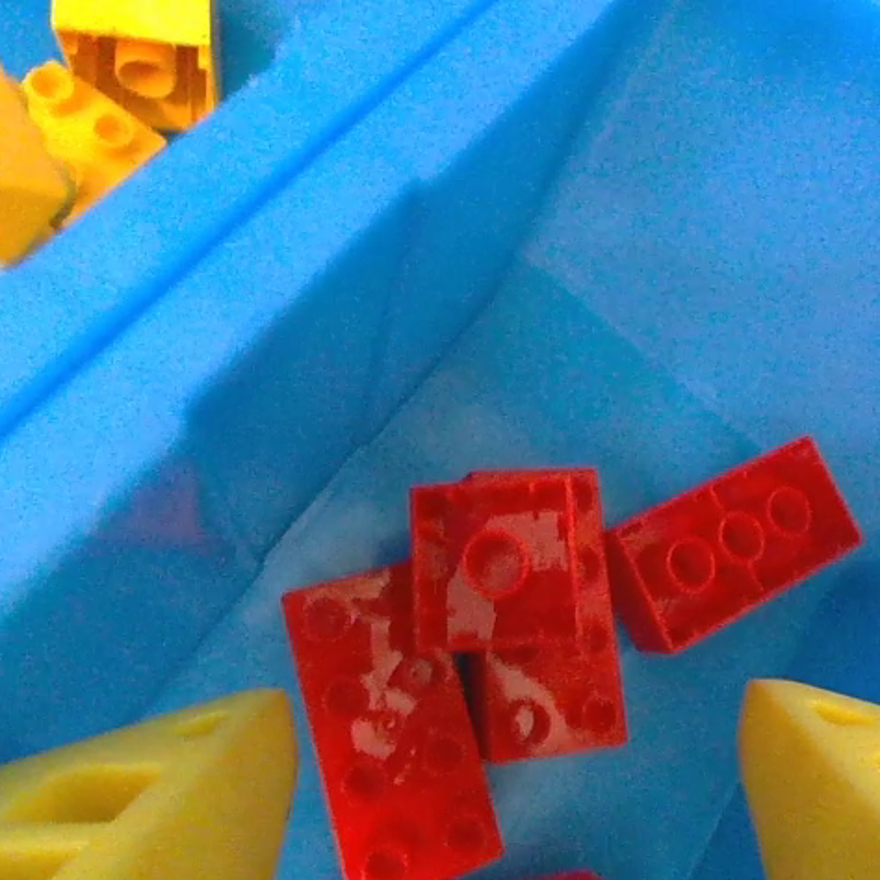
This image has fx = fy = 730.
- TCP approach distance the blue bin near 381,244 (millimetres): 16
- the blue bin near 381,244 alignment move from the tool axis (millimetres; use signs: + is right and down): (-16, -57)
